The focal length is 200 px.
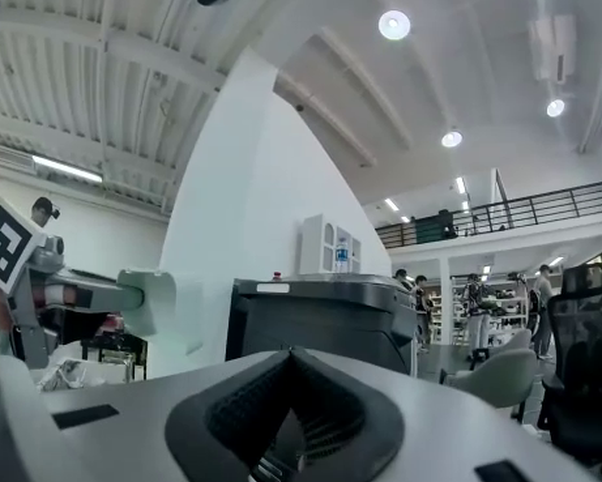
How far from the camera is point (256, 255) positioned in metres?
1.639

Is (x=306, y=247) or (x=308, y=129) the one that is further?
(x=308, y=129)

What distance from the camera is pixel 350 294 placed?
1.355ft

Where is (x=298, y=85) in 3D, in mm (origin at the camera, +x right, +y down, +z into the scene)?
(-30, -3391, 3706)

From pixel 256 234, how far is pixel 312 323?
1.300 m

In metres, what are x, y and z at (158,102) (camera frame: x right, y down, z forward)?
(-1.314, -1.322, 1.391)

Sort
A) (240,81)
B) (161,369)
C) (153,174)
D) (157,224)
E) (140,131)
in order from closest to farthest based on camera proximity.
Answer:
(161,369) < (240,81) < (140,131) < (153,174) < (157,224)

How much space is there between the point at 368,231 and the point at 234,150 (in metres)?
2.851

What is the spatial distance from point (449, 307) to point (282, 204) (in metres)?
4.509

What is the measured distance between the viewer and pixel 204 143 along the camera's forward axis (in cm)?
64.5

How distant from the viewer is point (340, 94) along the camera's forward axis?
394.4 centimetres

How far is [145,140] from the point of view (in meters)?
1.826

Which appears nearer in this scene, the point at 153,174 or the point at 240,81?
the point at 240,81

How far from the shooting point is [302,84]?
3.754 metres

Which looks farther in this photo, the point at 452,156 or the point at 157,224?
the point at 452,156

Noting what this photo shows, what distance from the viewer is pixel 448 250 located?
409.2cm

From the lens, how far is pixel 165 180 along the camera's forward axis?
2.323 metres

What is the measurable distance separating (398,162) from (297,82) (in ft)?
10.972

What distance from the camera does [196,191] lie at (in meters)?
0.610

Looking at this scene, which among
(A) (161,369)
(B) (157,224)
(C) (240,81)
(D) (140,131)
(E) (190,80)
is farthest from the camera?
(B) (157,224)

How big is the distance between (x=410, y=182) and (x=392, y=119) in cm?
169.2

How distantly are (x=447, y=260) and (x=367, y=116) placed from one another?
3.960m

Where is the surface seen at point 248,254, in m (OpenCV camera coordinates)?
(-0.428, 0.106, 1.580)
